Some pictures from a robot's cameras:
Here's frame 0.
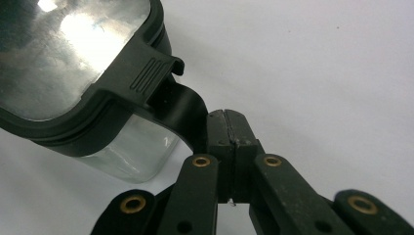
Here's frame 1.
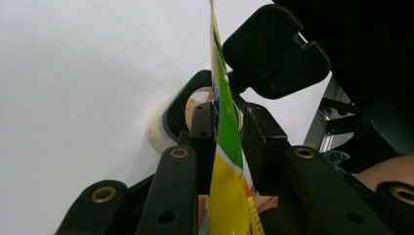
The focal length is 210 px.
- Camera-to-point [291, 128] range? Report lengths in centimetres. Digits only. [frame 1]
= 35.0
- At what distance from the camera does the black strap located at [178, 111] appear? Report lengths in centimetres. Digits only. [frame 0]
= 8.5
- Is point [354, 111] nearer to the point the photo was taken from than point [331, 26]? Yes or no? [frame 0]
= yes
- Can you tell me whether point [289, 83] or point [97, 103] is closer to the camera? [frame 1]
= point [289, 83]
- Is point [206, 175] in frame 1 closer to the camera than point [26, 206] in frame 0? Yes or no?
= yes
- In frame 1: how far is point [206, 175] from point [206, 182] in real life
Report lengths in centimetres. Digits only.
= 0.3
